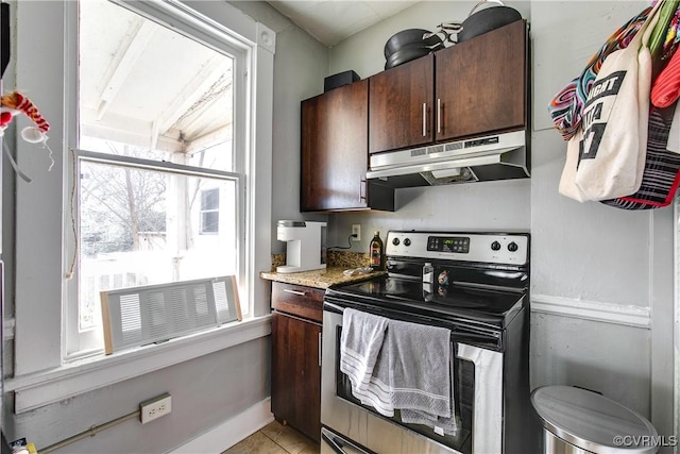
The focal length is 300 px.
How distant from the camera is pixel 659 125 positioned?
0.79 metres

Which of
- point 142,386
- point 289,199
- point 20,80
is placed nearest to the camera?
point 20,80

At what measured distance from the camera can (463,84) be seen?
4.80ft

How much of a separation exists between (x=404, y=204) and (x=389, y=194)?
126 mm

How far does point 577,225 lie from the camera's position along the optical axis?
1.23m

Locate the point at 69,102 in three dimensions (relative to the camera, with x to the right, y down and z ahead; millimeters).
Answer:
(-1135, -522, 1252)

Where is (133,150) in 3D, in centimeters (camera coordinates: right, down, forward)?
(-102, -38, 147)

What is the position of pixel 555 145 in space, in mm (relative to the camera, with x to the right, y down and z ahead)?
(923, -351, 1279)

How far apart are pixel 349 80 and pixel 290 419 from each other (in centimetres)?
215

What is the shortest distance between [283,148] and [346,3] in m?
1.01

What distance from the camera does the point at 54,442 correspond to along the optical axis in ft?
3.81

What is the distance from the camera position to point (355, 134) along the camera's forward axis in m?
1.89

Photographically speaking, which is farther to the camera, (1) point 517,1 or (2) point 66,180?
(1) point 517,1

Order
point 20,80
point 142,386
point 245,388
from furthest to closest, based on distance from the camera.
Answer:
point 245,388
point 142,386
point 20,80

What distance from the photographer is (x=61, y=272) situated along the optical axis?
1199 millimetres

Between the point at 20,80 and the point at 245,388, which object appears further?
the point at 245,388

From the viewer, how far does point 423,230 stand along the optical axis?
194cm

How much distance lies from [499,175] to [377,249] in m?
0.85

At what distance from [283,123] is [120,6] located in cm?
99

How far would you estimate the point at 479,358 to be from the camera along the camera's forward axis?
3.48ft

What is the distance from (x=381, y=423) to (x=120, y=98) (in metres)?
1.95

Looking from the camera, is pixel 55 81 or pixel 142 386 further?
pixel 142 386

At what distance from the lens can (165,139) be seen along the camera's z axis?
62.7 inches
